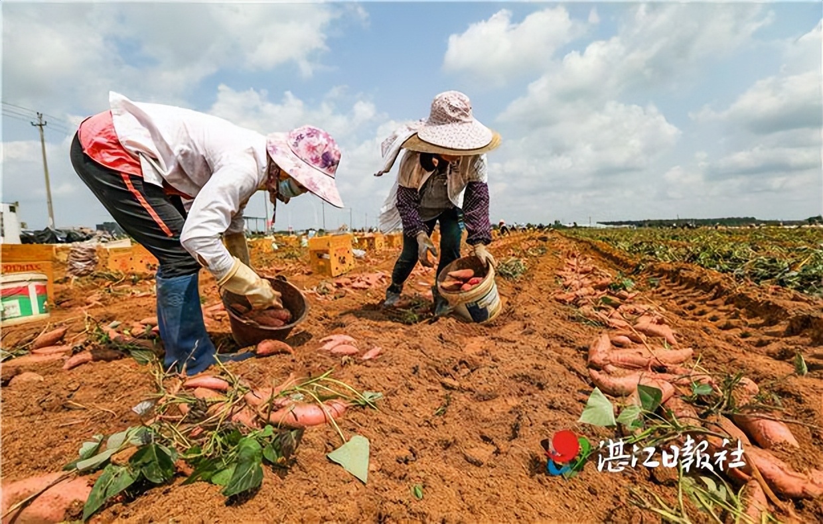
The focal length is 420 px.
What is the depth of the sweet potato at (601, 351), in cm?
219.5
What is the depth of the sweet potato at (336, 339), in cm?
233.6
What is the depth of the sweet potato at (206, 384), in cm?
176.7
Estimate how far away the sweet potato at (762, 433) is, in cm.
147.5
